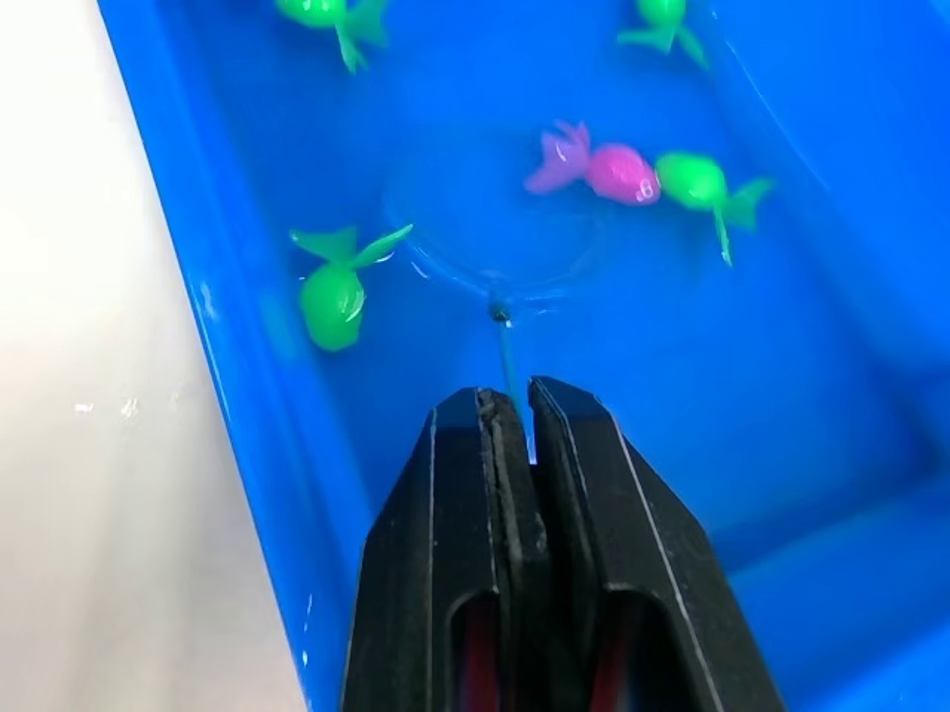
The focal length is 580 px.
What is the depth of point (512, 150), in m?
0.17
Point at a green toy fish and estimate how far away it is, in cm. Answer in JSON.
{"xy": [661, 22], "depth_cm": 20.4}
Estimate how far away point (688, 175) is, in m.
0.17
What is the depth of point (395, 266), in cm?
15.1
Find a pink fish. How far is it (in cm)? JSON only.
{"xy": [618, 174], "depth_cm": 16.9}
